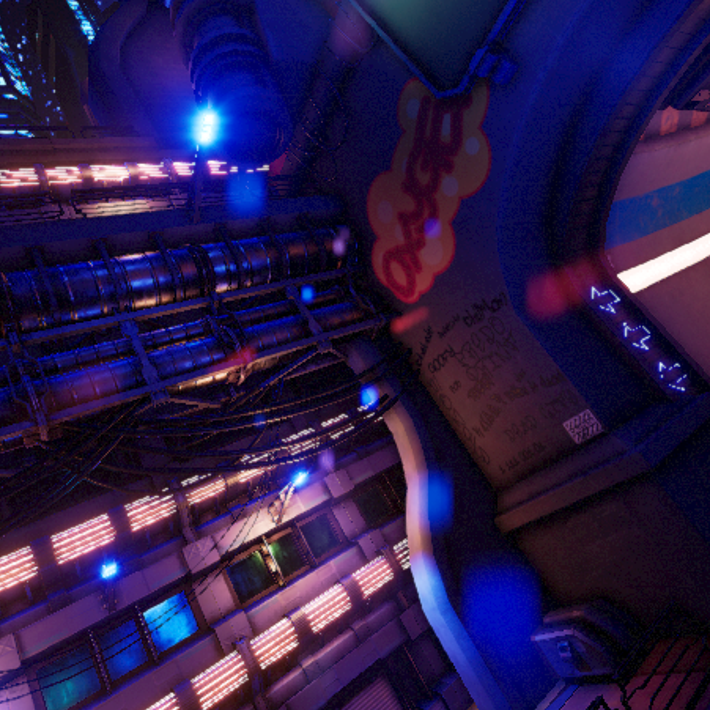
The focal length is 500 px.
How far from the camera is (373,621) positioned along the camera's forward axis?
1573 centimetres

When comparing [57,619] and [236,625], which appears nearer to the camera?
[57,619]

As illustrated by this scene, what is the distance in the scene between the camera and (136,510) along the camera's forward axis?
13794mm

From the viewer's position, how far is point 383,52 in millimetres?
14671

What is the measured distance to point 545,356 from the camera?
43.7 feet

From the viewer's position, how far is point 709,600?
37.5 feet

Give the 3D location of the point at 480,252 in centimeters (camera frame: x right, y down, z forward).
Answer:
(345, -285, 1397)

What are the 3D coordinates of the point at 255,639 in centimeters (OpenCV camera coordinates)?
(-265, 749, 1346)

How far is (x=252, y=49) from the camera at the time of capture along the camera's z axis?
15.4 meters

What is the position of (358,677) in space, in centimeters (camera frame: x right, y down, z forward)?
(6, 922, 1479)

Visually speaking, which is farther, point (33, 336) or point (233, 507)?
point (233, 507)

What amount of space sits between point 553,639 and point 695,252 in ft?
53.3

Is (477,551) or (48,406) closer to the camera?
(48,406)

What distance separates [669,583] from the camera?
12004 mm

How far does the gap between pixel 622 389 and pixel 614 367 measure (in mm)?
703

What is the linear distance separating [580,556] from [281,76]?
54.9 feet

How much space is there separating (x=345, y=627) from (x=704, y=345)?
14.9 m

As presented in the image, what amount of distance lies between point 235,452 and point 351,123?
36.6 ft

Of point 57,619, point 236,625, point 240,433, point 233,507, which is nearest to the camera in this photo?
point 57,619

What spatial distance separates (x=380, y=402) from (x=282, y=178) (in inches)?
337

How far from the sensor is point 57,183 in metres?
19.0

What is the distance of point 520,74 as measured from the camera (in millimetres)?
11788

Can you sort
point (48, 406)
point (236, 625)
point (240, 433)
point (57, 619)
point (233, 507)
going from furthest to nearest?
point (240, 433)
point (233, 507)
point (236, 625)
point (57, 619)
point (48, 406)
